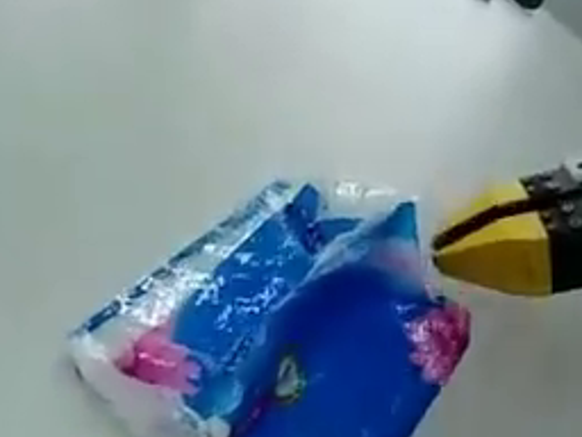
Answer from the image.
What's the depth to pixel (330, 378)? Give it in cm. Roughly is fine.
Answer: 16 centimetres
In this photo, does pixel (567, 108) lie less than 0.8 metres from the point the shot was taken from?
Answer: Yes
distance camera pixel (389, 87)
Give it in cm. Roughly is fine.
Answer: 36 centimetres
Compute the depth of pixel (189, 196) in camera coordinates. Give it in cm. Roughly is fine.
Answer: 21 centimetres
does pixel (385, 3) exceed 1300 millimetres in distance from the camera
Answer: No
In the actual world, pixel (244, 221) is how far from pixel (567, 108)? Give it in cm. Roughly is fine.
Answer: 55 centimetres
